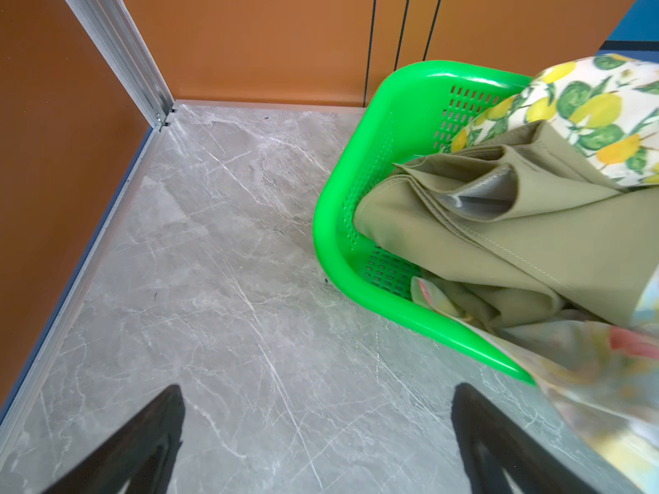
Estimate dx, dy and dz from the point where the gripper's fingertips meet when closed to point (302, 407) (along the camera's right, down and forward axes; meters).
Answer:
(-0.020, 0.083, 0.151)

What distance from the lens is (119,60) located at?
370 millimetres

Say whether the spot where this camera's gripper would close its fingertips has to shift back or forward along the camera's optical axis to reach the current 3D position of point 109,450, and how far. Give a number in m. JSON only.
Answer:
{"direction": "back", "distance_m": 0.030}

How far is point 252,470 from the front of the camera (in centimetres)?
22.8

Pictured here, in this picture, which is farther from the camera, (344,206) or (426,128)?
(426,128)

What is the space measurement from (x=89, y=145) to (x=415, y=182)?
411 millimetres

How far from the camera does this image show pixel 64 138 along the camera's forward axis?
1.040 ft

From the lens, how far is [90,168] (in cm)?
35.4

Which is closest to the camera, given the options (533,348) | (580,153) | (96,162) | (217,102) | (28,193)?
(533,348)

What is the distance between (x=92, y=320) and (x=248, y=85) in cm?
36.0

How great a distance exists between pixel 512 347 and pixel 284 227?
23.7 centimetres

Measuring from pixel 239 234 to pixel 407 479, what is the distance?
268 mm

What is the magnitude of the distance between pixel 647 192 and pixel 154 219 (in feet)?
1.47

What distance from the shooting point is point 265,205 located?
1.107 feet

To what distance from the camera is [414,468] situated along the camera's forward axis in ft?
0.75

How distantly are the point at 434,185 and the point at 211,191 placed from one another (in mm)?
268

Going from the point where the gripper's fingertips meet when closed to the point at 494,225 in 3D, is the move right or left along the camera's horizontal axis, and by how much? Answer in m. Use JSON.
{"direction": "right", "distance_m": 0.118}

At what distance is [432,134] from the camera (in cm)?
32.1

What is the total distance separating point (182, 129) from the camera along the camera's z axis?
0.39 meters

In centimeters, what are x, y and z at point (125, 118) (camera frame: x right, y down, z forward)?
(-30.7, -18.0, 40.1)

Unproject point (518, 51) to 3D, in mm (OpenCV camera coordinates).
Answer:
(238, -231, 354)

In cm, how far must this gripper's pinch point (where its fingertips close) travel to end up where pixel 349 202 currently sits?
16.5

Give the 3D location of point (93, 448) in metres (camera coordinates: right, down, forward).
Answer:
(-0.204, 0.163, 0.235)

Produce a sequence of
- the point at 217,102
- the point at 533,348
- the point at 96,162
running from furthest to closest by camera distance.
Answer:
the point at 217,102, the point at 96,162, the point at 533,348

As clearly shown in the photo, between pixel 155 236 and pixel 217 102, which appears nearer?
pixel 155 236

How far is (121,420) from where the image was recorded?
0.24 meters

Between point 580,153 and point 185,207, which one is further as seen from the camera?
point 185,207
